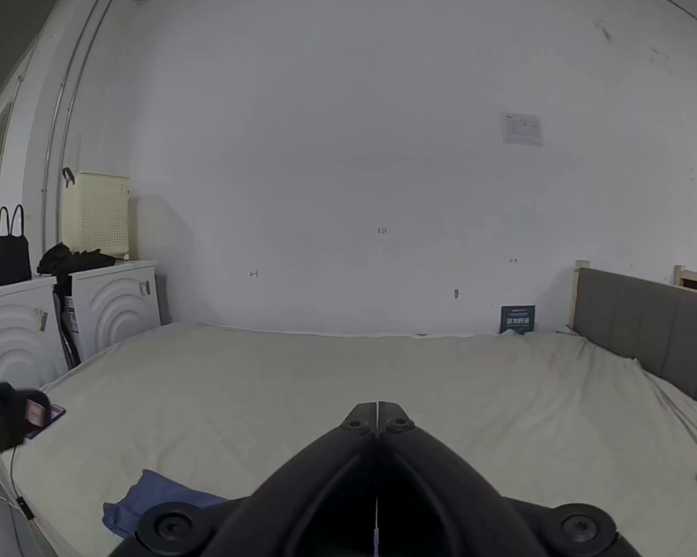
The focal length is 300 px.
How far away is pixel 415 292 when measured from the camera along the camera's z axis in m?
1.338

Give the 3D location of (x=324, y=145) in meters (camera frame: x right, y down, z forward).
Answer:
(-0.124, -0.636, 1.333)

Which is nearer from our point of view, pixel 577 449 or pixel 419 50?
pixel 577 449

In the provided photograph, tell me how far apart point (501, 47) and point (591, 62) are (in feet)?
1.913

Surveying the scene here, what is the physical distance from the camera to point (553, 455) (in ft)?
1.412

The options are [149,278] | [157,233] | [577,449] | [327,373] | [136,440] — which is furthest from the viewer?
[157,233]

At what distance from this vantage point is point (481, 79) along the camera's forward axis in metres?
1.144

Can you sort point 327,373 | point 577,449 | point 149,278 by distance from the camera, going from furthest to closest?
point 149,278
point 327,373
point 577,449

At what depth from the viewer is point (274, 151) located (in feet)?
4.535

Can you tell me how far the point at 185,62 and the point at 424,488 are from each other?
2.294 m

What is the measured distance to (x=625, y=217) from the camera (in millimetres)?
1066

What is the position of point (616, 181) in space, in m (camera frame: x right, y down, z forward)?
(1.376, -0.518, 1.056)

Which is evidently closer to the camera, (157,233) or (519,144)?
(519,144)

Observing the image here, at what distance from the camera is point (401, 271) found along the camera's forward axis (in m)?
1.339

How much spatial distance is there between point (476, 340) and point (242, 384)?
2.991ft

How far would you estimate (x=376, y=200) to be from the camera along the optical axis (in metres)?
1.320

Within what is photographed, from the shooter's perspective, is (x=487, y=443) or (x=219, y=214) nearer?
(x=487, y=443)

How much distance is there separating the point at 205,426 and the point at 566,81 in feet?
6.817

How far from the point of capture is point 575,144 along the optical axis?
42.90 inches

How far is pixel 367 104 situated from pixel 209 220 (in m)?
1.014

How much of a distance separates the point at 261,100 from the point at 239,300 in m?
1.074

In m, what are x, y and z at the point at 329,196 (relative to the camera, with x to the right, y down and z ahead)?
(-0.092, -0.382, 1.358)

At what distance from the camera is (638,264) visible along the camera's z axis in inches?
42.24
